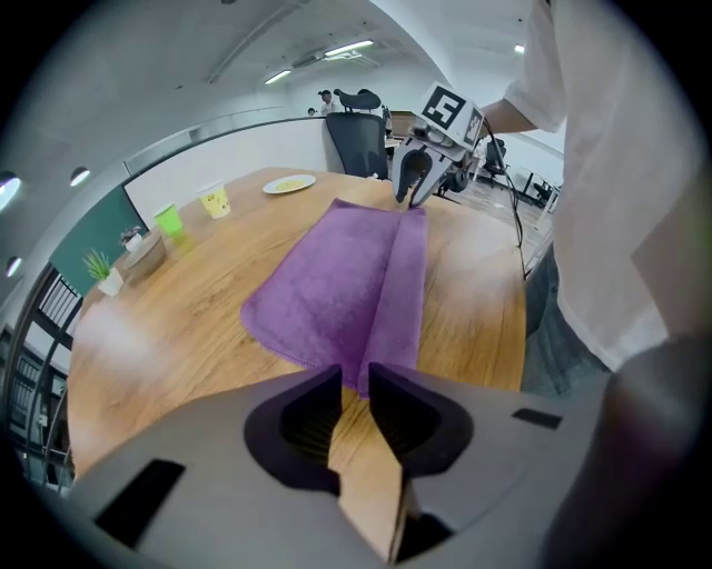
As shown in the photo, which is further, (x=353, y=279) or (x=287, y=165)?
(x=287, y=165)

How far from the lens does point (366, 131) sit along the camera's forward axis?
951mm

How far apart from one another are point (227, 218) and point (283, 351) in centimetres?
37.7

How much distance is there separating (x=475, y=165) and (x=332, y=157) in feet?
13.23

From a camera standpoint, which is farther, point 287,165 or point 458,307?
point 287,165

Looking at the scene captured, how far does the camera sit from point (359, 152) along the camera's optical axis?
3.249 feet

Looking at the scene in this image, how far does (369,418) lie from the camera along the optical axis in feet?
0.36

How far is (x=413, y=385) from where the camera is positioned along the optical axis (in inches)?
2.79

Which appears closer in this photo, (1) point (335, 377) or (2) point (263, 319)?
(1) point (335, 377)

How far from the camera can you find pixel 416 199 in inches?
10.17

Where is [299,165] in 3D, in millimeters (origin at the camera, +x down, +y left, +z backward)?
(-701, 320, -839)

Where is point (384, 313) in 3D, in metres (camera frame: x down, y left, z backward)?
(0.031, -0.031, -0.167)

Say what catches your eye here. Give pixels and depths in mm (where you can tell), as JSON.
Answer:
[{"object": "green cup", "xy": [167, 219]}, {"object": "towel", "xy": [333, 282], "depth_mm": 198}]

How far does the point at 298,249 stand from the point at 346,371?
182 mm

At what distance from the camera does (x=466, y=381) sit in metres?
0.12

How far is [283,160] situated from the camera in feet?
2.43

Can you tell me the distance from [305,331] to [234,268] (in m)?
0.16

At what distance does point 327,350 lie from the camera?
0.15 m
